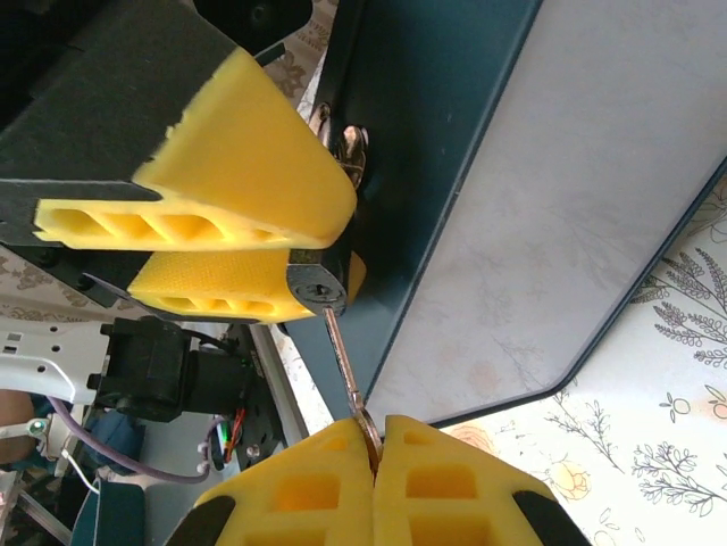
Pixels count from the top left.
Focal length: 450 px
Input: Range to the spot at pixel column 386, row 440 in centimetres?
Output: 8.1 cm
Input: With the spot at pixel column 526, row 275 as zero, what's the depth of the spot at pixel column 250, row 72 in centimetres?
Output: -4.8 cm
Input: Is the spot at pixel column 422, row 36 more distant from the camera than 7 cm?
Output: yes
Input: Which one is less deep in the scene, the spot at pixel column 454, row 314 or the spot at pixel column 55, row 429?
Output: the spot at pixel column 454, row 314
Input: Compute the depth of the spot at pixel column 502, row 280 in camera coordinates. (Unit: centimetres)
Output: 12.8 cm
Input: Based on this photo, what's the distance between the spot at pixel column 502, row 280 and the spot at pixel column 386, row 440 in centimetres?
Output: 6.6 cm
